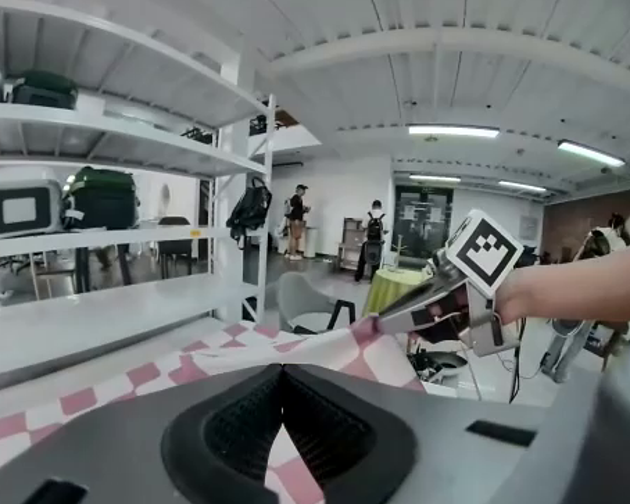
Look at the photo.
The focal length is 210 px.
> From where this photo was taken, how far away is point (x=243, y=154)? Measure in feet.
5.5 ft
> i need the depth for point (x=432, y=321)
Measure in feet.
0.8 ft
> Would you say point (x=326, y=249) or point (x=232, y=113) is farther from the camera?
Point (x=326, y=249)
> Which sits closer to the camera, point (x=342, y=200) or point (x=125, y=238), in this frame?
Point (x=125, y=238)
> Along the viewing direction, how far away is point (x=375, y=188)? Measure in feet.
14.8 ft
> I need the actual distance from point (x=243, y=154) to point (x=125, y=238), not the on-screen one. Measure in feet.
4.4 ft
